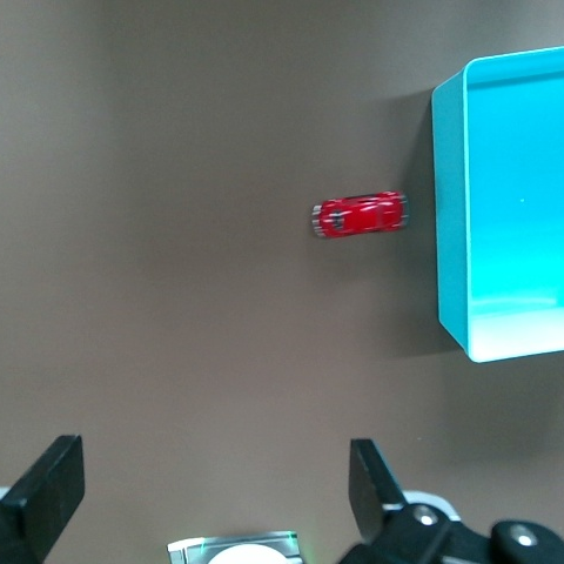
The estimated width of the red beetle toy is 1.7 in.
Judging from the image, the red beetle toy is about 4.6 in long.
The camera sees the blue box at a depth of 21.7 in.
